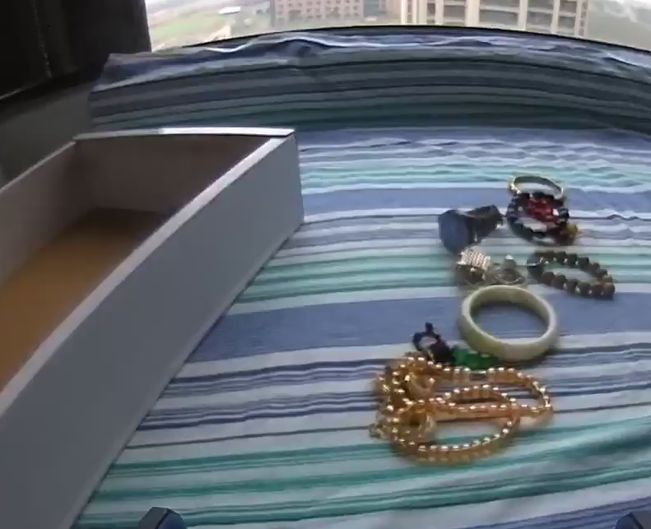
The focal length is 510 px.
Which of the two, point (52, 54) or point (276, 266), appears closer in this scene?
point (276, 266)

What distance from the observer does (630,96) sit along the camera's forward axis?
710mm

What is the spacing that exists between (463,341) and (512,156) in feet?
1.228

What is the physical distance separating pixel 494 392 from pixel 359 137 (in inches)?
19.10

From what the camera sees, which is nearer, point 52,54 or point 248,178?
point 248,178

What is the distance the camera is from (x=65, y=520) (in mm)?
258

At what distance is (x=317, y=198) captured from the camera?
0.569 meters

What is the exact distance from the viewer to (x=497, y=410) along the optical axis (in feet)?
0.992

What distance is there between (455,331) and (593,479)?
0.509 feet

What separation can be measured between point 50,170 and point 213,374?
37.2 cm

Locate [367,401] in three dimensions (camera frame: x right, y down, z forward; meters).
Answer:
(0.027, 0.090, 0.325)

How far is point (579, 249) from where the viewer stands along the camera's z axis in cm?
45.5

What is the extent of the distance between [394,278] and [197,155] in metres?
0.246

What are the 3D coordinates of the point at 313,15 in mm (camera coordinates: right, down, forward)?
(-34, -459, 854)

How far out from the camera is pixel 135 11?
31.72 inches

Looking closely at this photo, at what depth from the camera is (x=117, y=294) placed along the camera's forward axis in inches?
11.67

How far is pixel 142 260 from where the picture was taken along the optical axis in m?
0.315

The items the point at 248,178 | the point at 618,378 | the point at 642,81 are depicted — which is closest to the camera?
the point at 618,378

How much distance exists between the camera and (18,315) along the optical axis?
1.487 ft

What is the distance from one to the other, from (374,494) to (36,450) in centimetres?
19.9

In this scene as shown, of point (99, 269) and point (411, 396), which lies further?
point (99, 269)

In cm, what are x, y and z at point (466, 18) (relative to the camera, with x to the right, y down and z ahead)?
(23.8, -46.8, 84.3)

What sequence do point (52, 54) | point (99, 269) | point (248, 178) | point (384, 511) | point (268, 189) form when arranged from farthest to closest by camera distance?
1. point (52, 54)
2. point (99, 269)
3. point (268, 189)
4. point (248, 178)
5. point (384, 511)
